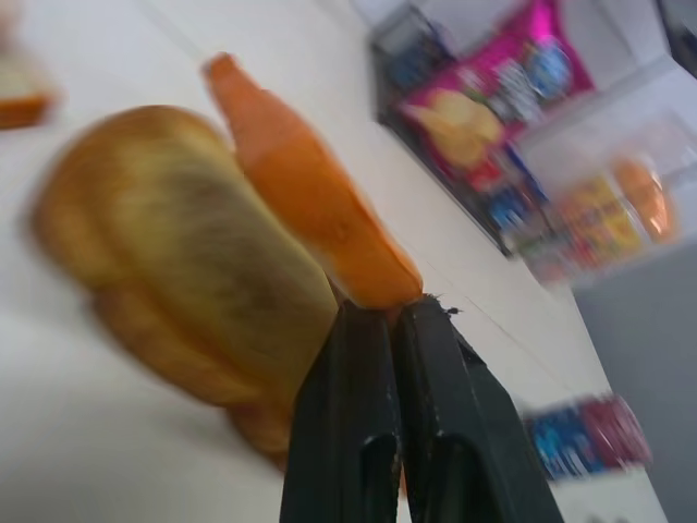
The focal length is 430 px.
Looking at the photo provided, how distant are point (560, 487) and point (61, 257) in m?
0.454

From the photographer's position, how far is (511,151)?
0.520 meters

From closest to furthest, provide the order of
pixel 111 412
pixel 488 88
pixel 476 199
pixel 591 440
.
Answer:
pixel 111 412, pixel 591 440, pixel 488 88, pixel 476 199

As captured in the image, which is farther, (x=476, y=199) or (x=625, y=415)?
(x=476, y=199)

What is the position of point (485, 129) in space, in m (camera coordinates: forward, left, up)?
(0.454, -0.145, 0.146)

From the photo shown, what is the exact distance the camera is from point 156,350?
0.137 metres

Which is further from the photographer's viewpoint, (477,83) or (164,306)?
(477,83)

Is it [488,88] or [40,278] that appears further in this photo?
[488,88]

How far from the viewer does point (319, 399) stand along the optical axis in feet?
0.213

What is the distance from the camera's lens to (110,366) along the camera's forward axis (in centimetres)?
13.3

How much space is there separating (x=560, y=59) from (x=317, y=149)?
1.446ft

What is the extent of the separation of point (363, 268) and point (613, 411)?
0.346m

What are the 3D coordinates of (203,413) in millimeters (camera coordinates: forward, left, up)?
(148, 50, -51)

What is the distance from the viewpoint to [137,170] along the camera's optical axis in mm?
150

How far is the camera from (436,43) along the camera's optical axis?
52.1 cm

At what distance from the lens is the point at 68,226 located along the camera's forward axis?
0.132m

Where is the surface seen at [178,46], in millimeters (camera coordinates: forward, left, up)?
(239, 96, 124)

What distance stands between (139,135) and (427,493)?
0.152m

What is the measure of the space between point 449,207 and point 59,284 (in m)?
0.434

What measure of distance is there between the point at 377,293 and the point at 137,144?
123 mm

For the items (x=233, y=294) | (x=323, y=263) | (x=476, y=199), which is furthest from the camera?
(x=476, y=199)

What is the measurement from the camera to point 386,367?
0.067 metres

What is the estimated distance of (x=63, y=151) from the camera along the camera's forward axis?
0.495 feet
